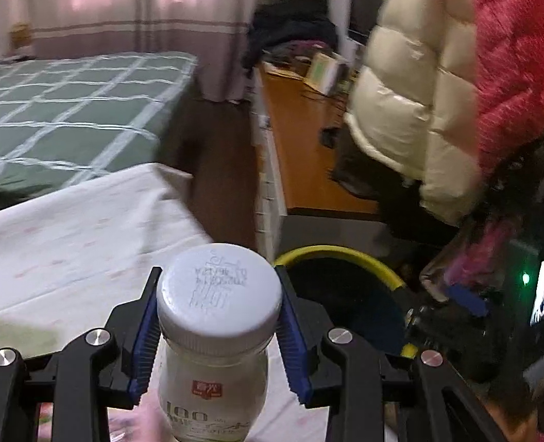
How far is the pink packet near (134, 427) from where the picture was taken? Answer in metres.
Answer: around 0.178 m
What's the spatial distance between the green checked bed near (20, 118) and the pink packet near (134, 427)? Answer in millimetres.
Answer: around 1362 mm
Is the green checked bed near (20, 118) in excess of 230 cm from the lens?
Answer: no
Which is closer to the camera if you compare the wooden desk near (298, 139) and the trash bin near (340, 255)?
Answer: the trash bin
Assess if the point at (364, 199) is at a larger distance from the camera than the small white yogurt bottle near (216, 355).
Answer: yes
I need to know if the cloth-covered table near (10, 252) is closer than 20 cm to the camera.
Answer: no
